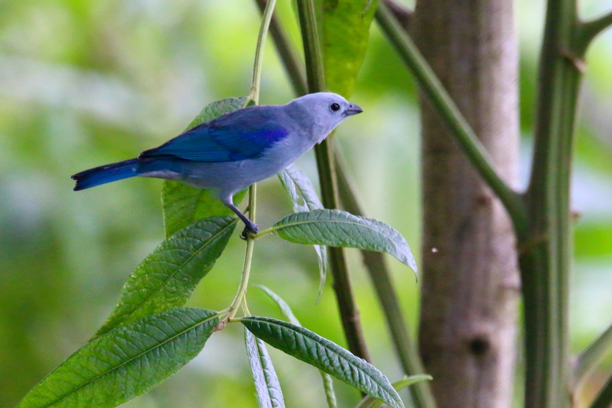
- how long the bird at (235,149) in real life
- I'd guess 6.6 inches.
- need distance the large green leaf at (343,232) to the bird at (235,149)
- roughly 5.8 inches
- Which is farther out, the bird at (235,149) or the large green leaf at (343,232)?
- The bird, it's more distant.
